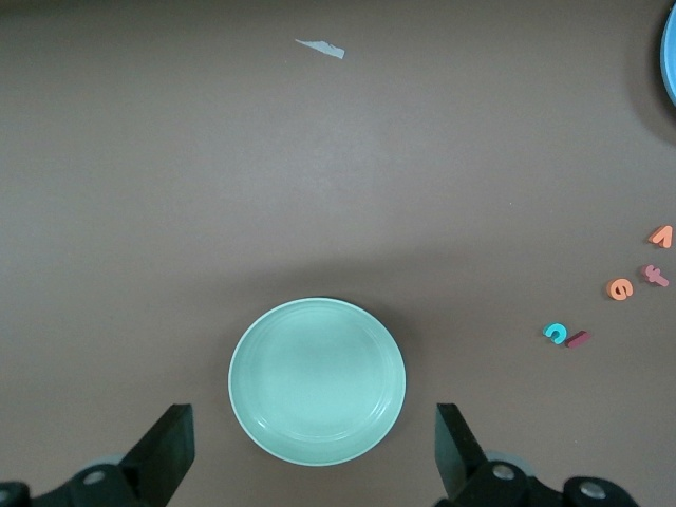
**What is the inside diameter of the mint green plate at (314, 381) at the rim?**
7.3 inches

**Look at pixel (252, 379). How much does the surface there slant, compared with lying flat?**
27°

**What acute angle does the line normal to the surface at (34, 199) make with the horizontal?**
90°

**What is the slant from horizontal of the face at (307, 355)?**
1°

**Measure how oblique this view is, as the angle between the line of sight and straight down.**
6°

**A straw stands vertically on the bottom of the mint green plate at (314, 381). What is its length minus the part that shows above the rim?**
0.8 inches

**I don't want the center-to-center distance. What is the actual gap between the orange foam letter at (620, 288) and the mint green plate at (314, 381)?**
9.9 inches

